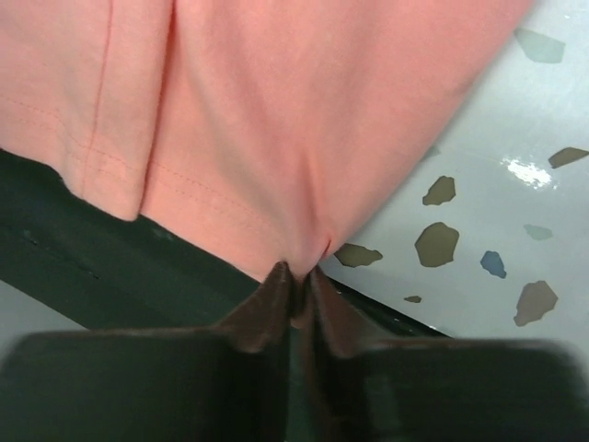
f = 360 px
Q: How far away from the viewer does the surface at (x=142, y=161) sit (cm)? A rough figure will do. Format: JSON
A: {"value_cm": 14}
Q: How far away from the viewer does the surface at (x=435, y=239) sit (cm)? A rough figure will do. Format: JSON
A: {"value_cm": 13}
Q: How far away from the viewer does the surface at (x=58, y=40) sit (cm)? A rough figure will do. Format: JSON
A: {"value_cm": 13}
